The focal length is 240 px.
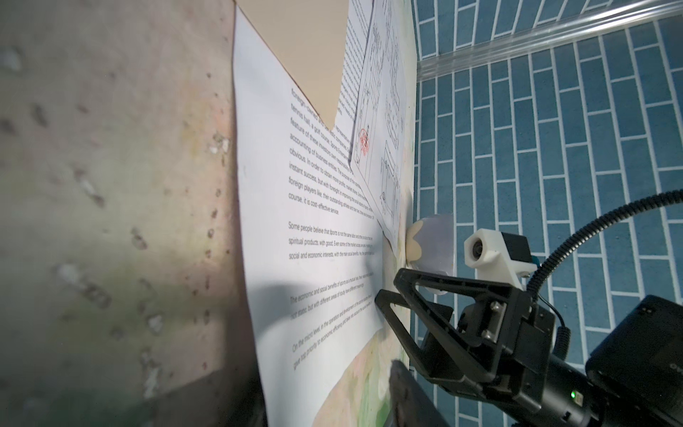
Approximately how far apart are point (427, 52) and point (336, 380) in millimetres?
773

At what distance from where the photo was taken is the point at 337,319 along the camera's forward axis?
149 millimetres

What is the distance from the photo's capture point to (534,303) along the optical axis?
6.52 inches

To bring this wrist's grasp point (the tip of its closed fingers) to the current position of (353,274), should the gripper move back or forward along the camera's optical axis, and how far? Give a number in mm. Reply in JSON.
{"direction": "forward", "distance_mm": 81}

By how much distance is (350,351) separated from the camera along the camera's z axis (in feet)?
0.57

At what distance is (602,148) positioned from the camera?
487 millimetres

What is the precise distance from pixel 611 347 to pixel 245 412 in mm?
248

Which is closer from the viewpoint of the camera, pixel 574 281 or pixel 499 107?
pixel 574 281

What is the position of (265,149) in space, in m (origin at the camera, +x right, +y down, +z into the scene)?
(-0.025, -0.029, 0.089)

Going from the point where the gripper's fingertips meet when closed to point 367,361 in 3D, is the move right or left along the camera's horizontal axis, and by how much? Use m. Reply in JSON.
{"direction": "right", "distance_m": 0.032}

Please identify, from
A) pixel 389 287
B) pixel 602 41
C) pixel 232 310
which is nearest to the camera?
pixel 232 310

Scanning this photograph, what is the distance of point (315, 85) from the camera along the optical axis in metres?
0.12

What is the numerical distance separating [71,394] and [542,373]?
21.7cm

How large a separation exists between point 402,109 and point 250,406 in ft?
1.34

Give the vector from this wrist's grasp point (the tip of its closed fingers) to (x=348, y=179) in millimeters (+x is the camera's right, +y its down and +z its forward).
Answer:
(11, -84, 72)

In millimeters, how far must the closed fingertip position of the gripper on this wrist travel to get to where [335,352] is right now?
58

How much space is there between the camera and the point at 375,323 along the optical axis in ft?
0.79

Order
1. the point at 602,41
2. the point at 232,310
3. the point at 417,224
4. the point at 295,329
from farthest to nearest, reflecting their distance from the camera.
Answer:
the point at 602,41
the point at 417,224
the point at 295,329
the point at 232,310

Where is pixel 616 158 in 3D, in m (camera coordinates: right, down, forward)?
(0.564, -0.137, 0.475)

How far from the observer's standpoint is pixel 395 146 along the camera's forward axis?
329 mm

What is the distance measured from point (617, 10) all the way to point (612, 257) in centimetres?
47.8

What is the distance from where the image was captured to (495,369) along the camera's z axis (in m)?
0.15

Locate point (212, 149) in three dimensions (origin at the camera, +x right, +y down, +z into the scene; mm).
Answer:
(-35, -22, 69)

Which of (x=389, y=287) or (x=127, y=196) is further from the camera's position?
(x=389, y=287)

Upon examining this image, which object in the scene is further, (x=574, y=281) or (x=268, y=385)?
(x=574, y=281)

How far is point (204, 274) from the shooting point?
68mm

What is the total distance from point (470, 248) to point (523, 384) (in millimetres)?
124
